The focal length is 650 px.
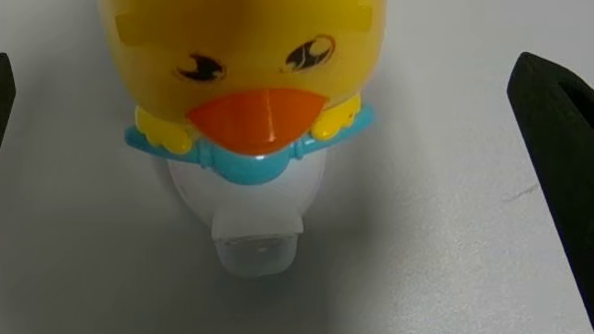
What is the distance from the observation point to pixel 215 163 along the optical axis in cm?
14.1

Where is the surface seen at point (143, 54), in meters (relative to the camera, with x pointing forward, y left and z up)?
(0.094, 0.023, 0.017)

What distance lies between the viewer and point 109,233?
0.596ft

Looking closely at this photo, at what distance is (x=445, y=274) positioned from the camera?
0.618 ft

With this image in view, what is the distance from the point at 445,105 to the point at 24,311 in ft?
0.443

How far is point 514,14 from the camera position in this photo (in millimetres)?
210

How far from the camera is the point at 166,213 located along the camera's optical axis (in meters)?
0.185

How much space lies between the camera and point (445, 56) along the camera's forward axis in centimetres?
20.5

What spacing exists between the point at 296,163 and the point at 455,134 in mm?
69

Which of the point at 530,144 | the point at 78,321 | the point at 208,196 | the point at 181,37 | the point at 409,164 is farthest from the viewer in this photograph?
the point at 409,164

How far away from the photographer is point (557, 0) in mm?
213

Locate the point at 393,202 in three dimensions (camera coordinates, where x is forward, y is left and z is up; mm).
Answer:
(192, -26, -10)

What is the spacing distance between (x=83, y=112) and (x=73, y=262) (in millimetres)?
45

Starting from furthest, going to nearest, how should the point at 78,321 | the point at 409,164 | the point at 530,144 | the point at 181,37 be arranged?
the point at 409,164 > the point at 78,321 > the point at 530,144 > the point at 181,37

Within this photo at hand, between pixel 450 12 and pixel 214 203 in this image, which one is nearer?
pixel 214 203

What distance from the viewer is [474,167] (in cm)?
19.7

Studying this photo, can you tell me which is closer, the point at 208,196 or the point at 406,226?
the point at 208,196

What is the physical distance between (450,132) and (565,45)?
47 millimetres

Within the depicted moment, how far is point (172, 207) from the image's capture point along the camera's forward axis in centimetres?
18.5

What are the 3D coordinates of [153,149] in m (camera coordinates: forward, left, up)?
(0.140, 0.031, 0.004)

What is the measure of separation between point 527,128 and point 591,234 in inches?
1.09

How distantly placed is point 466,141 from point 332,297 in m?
0.061

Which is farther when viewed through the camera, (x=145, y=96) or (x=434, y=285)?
(x=434, y=285)
